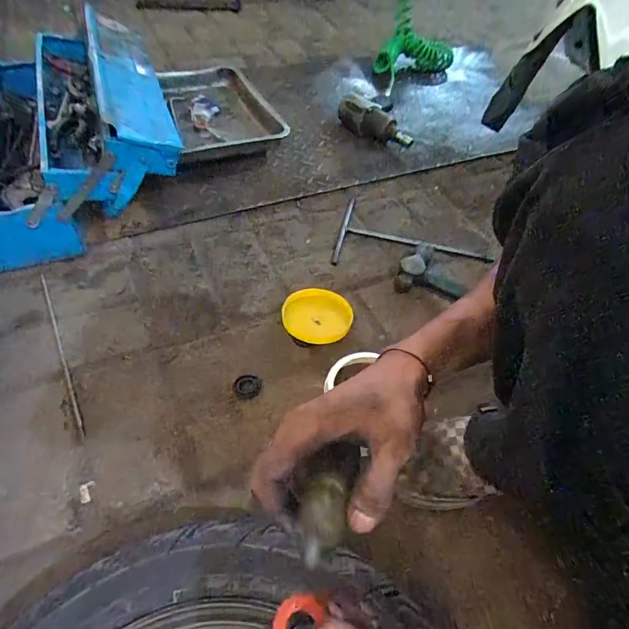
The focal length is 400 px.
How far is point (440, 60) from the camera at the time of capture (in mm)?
1271

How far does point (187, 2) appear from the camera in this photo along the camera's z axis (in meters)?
1.358

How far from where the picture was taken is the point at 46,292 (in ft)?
2.018

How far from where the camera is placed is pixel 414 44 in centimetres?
123.3

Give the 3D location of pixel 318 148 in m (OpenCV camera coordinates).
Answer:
(0.009, -0.369, 0.901)

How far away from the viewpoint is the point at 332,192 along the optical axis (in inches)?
32.53

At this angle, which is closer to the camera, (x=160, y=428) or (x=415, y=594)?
(x=415, y=594)

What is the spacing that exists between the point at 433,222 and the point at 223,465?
59.6 cm

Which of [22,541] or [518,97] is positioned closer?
[22,541]

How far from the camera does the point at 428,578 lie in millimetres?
442

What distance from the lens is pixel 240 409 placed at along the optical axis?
0.531 metres

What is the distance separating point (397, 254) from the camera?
0.730m

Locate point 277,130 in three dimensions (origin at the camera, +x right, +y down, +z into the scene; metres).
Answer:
(-0.078, -0.388, 0.853)

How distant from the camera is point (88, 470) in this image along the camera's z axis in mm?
473

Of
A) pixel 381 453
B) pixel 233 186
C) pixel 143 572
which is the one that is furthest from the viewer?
pixel 233 186

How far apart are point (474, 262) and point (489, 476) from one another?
15.49 inches

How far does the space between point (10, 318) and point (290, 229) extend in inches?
18.32

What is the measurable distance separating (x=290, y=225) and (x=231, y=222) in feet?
0.363

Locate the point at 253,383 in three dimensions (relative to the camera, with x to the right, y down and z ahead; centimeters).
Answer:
(-8.4, 9.4, 55.3)

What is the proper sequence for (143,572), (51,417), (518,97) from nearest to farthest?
(143,572) < (51,417) < (518,97)

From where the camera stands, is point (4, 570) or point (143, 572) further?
point (4, 570)

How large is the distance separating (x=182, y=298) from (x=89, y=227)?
0.214 m

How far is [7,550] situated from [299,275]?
510 mm
